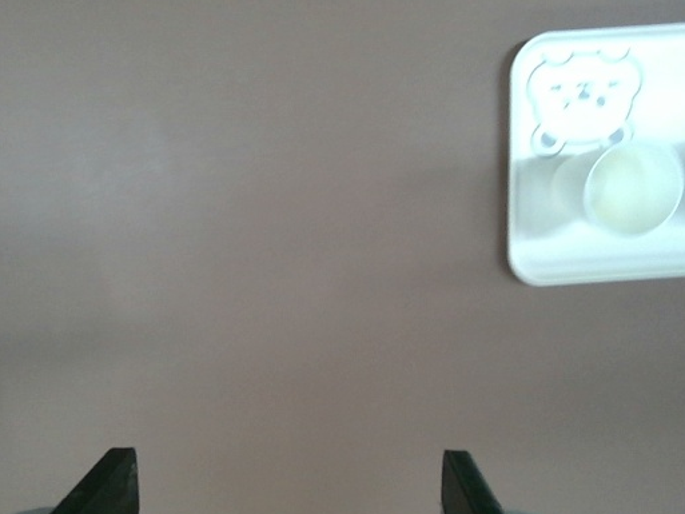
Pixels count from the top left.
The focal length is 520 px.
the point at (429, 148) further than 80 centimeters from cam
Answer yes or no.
No.
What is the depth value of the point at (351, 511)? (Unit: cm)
Roughly 53.5 centimeters from the viewpoint.
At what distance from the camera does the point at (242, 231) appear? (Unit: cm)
Roughly 48.2 centimeters from the viewpoint.
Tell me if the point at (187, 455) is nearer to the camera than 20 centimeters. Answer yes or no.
No.
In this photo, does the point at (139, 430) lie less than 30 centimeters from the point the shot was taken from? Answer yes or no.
No.
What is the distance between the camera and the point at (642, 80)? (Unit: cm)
Around 47.6 centimeters.
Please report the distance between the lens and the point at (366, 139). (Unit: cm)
I'd estimate 47.4 centimeters.
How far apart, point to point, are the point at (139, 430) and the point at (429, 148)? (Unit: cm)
Looks like 39.7 centimeters.
